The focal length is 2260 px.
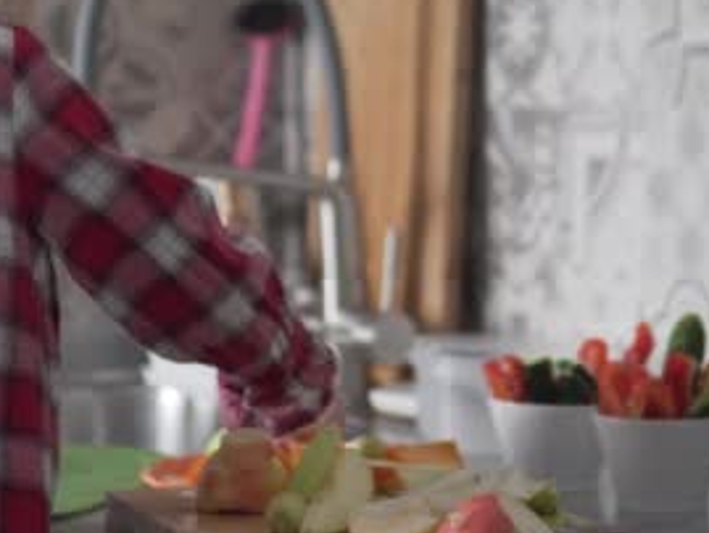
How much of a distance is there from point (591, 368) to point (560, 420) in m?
0.06

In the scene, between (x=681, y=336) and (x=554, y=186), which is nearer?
(x=681, y=336)

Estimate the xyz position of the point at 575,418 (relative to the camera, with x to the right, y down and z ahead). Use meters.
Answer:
(0.16, 0.11, 1.66)

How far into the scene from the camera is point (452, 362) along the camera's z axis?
207cm

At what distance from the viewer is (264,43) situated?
253cm

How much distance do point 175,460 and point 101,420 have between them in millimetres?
663

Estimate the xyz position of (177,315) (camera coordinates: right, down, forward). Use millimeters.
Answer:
(-104, 29, 1337)

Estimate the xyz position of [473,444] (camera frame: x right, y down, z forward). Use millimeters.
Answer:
(107, 161, 2041)

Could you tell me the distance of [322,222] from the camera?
2186mm

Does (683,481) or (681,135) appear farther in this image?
(681,135)

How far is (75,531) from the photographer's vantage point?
1554 mm

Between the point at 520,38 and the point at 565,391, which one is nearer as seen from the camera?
the point at 565,391

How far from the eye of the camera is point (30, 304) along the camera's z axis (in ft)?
4.31

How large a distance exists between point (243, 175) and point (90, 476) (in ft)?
1.44

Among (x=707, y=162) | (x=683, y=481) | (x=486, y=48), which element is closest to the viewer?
(x=683, y=481)

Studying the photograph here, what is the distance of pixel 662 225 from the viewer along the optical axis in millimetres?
1930

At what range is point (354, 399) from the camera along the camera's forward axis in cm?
211

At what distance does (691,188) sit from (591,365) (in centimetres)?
26

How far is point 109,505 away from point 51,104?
34cm

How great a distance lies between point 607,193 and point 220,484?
2.21 feet

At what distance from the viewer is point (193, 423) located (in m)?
2.27

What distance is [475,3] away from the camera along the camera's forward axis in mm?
2222

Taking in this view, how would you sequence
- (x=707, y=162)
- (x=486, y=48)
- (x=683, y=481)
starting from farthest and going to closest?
(x=486, y=48), (x=707, y=162), (x=683, y=481)
